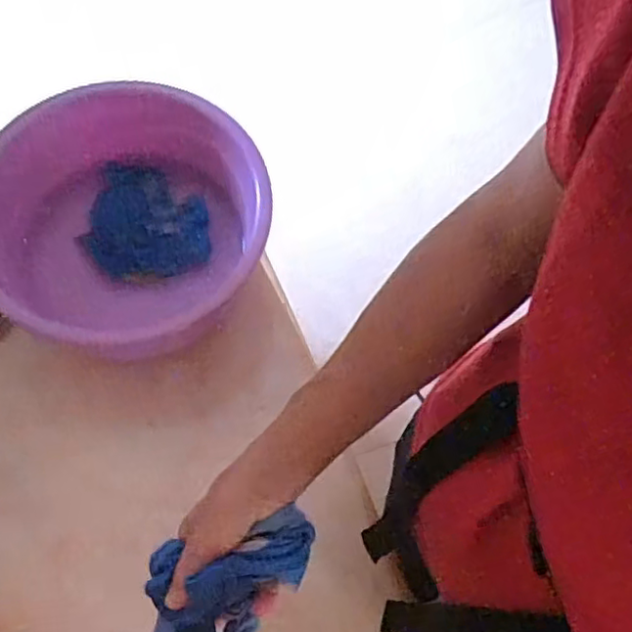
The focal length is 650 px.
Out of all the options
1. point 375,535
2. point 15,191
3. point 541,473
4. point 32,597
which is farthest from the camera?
point 15,191

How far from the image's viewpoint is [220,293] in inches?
31.71

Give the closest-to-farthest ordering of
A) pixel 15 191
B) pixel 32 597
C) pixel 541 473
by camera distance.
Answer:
pixel 541 473, pixel 32 597, pixel 15 191

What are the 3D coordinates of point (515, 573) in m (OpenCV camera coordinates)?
(0.111, 0.145, 0.349)

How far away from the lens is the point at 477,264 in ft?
1.351

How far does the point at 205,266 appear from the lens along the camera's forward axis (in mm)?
834

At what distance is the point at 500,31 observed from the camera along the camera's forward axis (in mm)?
1154

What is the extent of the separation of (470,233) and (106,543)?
499mm

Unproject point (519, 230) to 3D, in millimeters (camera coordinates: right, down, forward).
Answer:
(113, -42, 401)

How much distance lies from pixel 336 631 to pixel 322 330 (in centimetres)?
81.9

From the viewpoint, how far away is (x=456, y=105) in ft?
3.952

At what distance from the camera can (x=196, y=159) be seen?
81.5 cm

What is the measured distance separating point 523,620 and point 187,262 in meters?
0.611

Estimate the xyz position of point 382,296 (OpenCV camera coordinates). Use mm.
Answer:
(41, -7, 439)

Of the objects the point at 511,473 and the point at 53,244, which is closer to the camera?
the point at 511,473

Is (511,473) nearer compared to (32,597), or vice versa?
(511,473)

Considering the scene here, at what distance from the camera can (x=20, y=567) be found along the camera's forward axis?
64.9cm

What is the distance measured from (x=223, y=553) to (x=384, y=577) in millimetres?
309

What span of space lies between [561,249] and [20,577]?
63.3cm

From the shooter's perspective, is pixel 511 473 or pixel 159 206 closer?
pixel 511 473

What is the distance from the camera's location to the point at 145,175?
2.682 feet

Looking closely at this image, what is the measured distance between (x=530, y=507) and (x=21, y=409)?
2.017 feet

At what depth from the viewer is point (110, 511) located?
2.205 ft
